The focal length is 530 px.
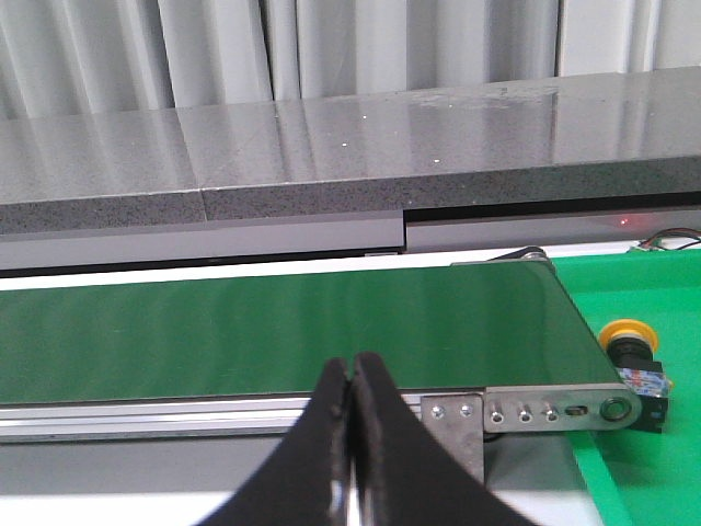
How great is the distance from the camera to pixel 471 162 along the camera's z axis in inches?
22.86

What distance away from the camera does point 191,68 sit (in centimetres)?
120.1

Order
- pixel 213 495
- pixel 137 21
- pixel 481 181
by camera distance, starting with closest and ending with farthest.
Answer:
pixel 213 495 < pixel 481 181 < pixel 137 21

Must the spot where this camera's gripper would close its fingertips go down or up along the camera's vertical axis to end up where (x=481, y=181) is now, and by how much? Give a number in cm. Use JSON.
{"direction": "up", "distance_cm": 10.5}

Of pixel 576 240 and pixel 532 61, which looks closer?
pixel 576 240

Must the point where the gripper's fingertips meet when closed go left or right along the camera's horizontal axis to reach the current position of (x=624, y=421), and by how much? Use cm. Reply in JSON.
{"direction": "right", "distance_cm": 14.0}

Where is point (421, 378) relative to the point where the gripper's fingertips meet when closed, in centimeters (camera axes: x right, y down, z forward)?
(3.6, 3.9, 18.2)

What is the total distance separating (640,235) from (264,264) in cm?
41.2

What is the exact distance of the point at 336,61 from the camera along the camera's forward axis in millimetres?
1121

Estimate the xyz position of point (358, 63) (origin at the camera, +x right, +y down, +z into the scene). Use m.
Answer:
(0.008, -0.383, 1.094)

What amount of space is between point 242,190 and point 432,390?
36.1cm

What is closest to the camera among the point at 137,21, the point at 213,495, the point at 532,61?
the point at 213,495

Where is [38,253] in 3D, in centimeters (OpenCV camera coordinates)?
(-37.5, 0.2, 64.2)

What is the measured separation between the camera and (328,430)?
0.275ft

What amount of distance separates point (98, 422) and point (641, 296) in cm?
43.3

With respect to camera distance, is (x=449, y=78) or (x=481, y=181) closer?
(x=481, y=181)

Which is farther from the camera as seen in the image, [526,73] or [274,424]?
[526,73]

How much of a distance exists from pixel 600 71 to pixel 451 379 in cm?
94.5

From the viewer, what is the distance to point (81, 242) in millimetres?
631

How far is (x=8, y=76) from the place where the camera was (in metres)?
1.231

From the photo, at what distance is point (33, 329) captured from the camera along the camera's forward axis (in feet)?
1.291

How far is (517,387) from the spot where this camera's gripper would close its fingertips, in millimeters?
192

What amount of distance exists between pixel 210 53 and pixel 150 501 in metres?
1.072

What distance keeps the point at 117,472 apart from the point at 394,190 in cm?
35.9

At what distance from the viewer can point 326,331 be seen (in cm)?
35.4

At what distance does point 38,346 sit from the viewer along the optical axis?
37.1 cm

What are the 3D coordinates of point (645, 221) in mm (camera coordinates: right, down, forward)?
(307, -31, 571)
